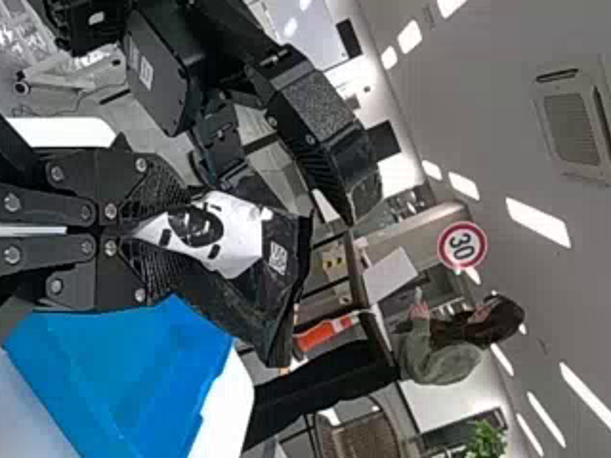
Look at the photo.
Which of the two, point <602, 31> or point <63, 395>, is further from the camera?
point <602, 31>
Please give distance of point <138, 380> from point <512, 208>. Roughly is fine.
434 centimetres
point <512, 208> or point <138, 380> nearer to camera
point <138, 380>
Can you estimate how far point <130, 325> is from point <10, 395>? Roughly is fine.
19 centimetres
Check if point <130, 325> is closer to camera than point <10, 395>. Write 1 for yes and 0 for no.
0
